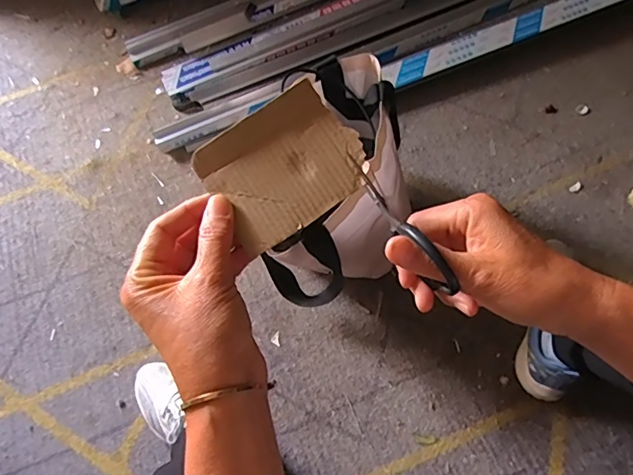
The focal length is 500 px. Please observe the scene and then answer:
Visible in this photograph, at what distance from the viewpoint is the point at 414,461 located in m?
0.769

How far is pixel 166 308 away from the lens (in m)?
0.292

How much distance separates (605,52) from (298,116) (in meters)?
1.078

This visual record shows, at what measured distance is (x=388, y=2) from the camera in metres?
1.175

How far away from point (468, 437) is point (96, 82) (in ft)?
3.501

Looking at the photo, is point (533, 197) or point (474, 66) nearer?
point (533, 197)

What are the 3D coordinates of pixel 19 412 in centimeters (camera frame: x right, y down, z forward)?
(-49.1, 28.9, 82.5)

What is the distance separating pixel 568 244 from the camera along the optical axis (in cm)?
89.9

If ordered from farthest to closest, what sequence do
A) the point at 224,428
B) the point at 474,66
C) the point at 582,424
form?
the point at 474,66, the point at 582,424, the point at 224,428

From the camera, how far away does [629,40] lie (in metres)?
1.123

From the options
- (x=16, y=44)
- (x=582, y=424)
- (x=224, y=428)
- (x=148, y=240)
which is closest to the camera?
(x=224, y=428)

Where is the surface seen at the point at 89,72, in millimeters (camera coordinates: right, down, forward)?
(-531, -386, 1163)

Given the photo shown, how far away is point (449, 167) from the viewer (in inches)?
39.39

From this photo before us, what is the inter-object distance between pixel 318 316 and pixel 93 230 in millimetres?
473

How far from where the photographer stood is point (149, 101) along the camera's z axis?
111.6cm

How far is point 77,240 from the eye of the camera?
96.8 cm

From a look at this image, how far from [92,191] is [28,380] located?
0.376 meters

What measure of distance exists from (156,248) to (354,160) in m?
0.141

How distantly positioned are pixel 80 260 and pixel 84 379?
227mm

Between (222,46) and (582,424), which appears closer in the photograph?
(582,424)

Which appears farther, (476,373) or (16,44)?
(16,44)

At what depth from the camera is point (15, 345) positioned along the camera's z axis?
0.880 metres

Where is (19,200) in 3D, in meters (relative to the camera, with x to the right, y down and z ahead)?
(-0.604, -0.075, 1.015)
